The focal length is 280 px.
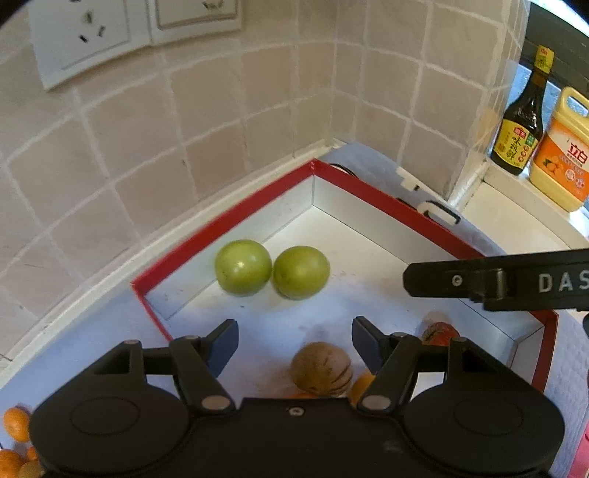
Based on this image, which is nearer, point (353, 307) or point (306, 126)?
point (353, 307)

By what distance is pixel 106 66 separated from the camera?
0.417 ft

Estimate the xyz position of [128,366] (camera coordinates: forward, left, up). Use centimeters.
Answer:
(8.1, 6.1, -4.0)

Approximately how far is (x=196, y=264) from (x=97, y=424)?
19.4cm

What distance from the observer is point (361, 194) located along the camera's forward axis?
0.873 feet

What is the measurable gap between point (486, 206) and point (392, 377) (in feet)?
1.506

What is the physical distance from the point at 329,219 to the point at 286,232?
54mm

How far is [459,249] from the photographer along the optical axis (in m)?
0.216

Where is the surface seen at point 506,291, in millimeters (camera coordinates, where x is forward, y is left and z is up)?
(84, -85, -14)

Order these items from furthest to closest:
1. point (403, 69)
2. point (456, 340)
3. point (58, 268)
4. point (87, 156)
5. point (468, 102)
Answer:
point (403, 69), point (468, 102), point (58, 268), point (87, 156), point (456, 340)

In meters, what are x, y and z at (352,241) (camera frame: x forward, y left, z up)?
(0.296, -0.064, 0.016)

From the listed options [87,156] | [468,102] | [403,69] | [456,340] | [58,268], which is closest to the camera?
[456,340]

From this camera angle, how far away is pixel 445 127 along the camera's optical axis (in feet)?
0.803

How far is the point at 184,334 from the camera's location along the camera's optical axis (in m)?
0.229

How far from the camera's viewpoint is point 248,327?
235mm

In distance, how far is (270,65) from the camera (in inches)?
9.21

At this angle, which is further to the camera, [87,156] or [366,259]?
[366,259]

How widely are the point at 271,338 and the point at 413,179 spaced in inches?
9.35

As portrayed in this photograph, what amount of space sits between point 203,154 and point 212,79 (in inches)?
3.00

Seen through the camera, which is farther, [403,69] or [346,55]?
[346,55]

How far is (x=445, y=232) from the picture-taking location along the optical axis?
0.219 meters

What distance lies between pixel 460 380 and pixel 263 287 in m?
0.213

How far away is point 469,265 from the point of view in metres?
0.108
